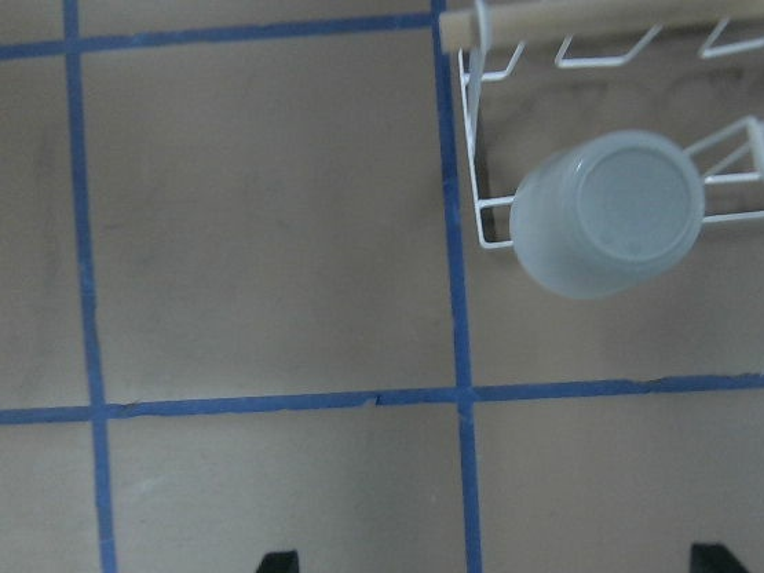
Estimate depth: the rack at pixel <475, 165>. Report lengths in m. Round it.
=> 0.40m.
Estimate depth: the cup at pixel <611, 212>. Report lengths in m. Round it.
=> 0.25m.
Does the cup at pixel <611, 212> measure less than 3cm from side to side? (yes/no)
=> No.
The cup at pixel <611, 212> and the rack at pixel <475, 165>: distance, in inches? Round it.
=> 7in.
